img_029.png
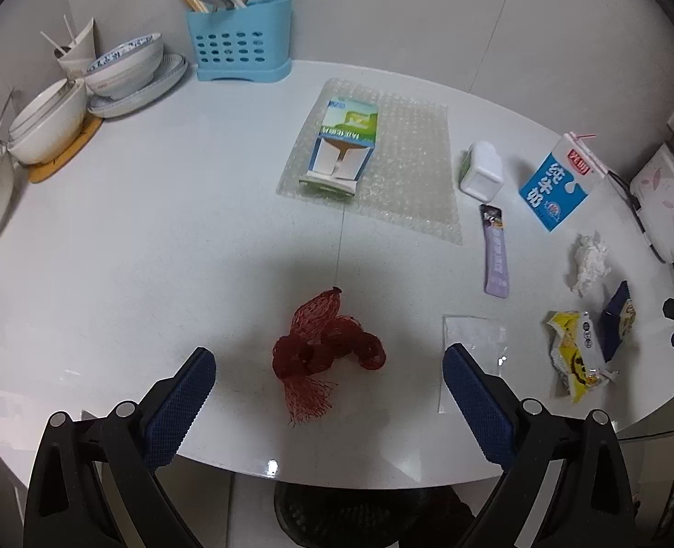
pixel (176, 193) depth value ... 9.5 inches
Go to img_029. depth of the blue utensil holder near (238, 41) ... 10.8 inches
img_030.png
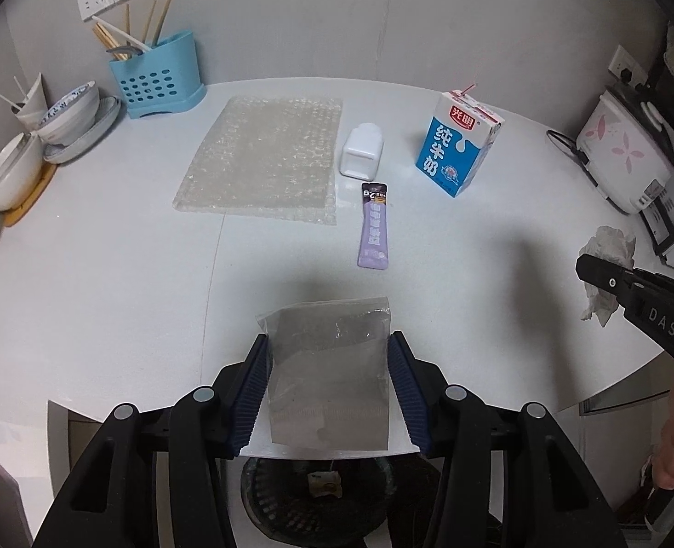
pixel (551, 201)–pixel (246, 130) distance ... 18.0 inches
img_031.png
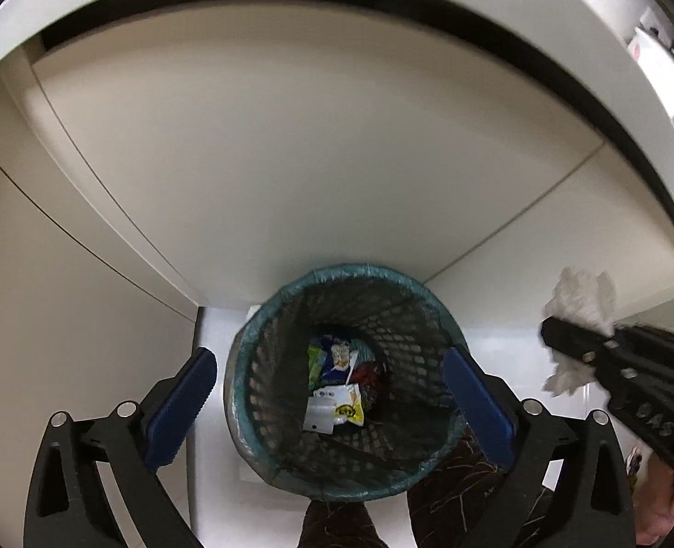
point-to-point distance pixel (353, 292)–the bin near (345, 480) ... 9.2 inches
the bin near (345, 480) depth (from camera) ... 10.0 inches
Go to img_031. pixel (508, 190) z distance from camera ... 7.3 inches
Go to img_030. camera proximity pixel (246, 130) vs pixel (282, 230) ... pixel (282, 230)
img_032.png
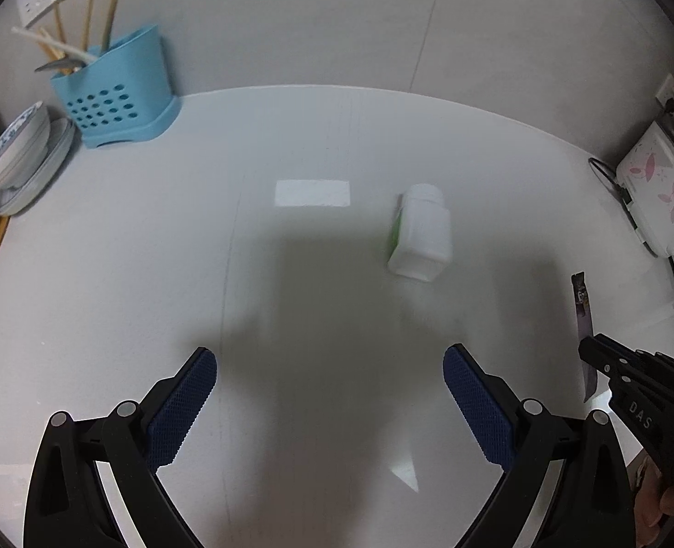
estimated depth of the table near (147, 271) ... 7.6 inches
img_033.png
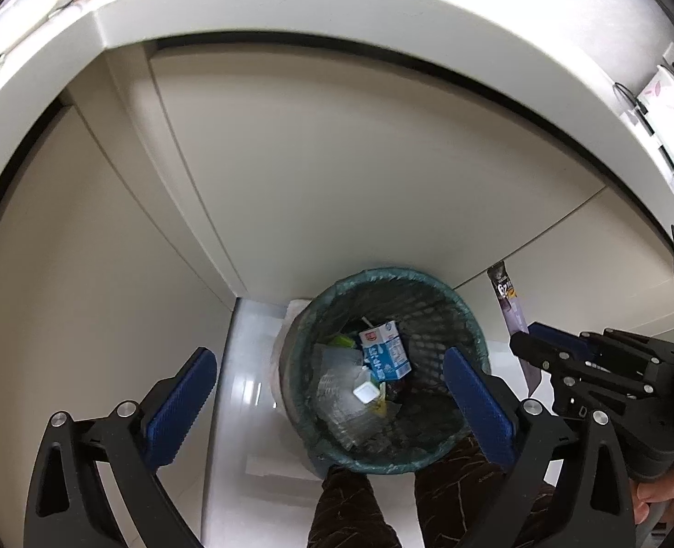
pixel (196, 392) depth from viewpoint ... 3.3 inches
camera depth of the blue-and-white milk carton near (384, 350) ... 20.0 inches
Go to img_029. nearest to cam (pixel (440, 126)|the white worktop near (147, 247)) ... the white worktop near (147, 247)
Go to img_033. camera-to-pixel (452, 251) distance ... 12.8 inches
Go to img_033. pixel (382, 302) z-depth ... 17.6 inches
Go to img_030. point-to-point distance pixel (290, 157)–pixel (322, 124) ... 3.2 inches
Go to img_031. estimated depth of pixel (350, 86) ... 4.7 inches
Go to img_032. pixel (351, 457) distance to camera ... 6.1 inches
